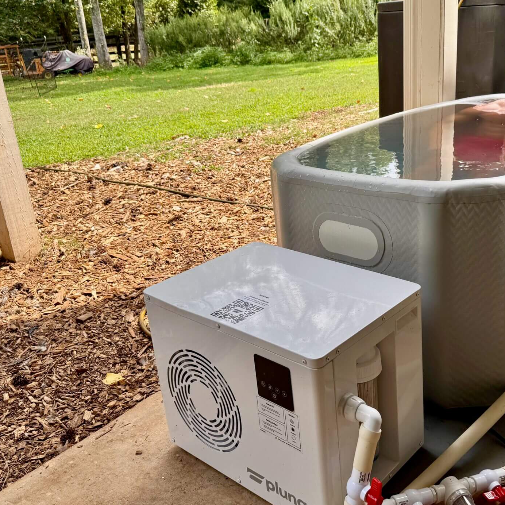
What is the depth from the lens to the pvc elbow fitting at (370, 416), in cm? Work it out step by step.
Edges: (358, 405), (380, 431)
Physical size across the view ≈ 5.9 cm
Size in pixels = √((380 − 358)² + (431 − 405)²) = 34 px
Focal length ≈ 580 px
Depth = focal length × physical size / size in pixels = 580 × 5.9 / 34 = 100.6 cm
